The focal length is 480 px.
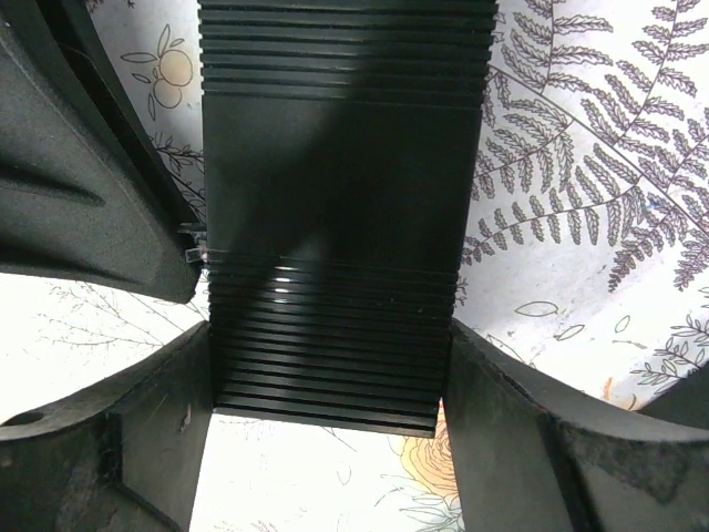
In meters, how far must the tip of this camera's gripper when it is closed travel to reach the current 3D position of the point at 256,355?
0.03

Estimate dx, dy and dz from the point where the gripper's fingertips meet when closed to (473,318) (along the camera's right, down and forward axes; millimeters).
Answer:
(46, -3, 4)

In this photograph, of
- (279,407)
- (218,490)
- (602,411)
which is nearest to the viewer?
(602,411)

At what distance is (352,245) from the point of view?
0.391ft

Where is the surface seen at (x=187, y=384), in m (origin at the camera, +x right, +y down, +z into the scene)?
(-0.039, 0.028, 0.110)

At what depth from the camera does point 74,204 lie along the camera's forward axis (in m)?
0.11

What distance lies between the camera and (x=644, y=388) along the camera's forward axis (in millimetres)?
157

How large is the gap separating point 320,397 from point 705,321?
0.386 ft

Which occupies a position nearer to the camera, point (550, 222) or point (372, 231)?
point (372, 231)

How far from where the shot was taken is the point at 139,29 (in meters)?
0.13

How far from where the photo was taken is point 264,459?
177mm

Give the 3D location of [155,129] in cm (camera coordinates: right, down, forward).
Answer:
(-6.0, -4.1, 14.0)

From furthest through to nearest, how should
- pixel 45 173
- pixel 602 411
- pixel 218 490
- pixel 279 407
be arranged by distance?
pixel 218 490 > pixel 279 407 > pixel 45 173 > pixel 602 411

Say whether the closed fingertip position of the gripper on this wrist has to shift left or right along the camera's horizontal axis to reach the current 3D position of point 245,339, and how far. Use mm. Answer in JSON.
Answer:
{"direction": "left", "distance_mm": 21}

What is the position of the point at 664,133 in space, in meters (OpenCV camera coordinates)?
(0.083, -0.035, 0.132)

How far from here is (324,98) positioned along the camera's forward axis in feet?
0.36

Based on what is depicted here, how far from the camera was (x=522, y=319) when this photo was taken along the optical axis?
0.15 meters

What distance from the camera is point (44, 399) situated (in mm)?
176

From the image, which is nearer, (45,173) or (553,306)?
(45,173)

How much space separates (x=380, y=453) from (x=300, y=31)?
0.14 m

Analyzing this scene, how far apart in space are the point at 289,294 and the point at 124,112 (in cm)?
6.4

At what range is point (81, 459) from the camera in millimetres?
63

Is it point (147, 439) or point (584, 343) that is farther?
point (584, 343)

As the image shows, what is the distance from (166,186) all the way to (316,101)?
51mm

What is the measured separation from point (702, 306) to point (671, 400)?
0.102ft

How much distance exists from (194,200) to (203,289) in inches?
1.17

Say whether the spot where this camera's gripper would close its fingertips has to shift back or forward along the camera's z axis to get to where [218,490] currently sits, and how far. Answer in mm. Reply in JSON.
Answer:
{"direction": "forward", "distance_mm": 35}
